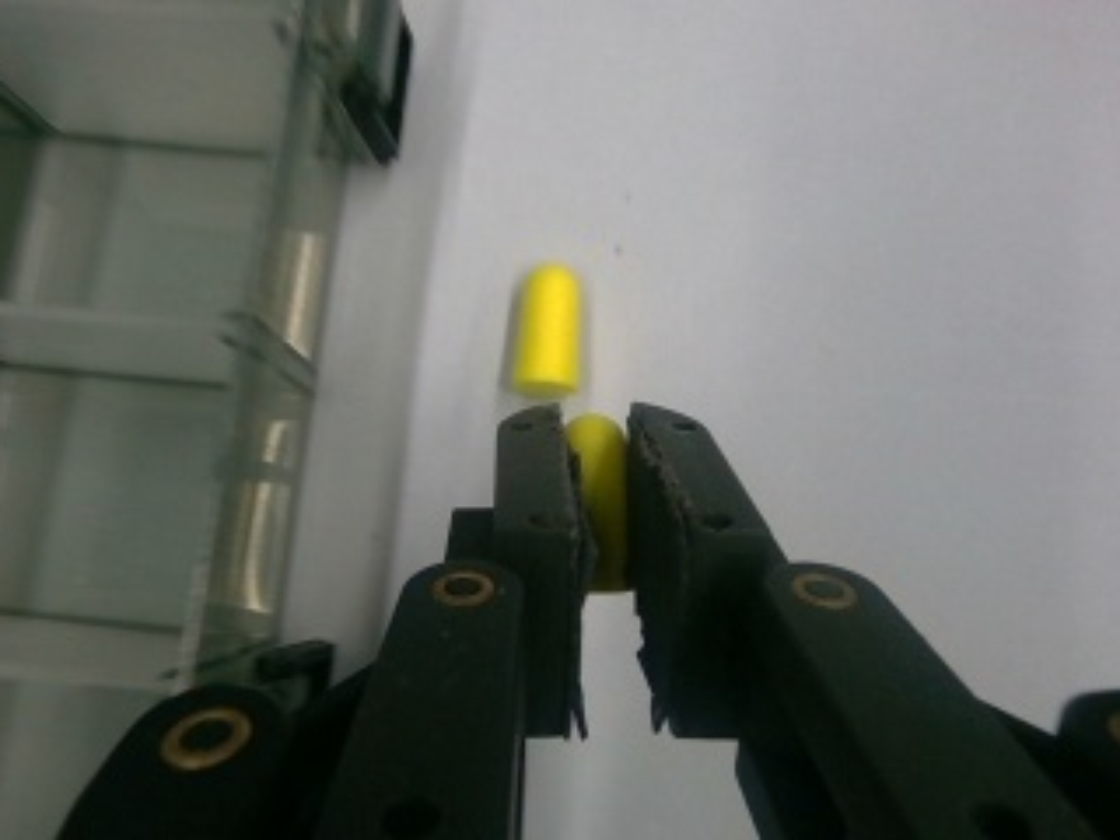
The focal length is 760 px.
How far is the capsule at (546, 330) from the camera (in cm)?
13.9
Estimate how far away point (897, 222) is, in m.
0.154
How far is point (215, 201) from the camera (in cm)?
15.3
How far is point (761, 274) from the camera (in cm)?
15.2
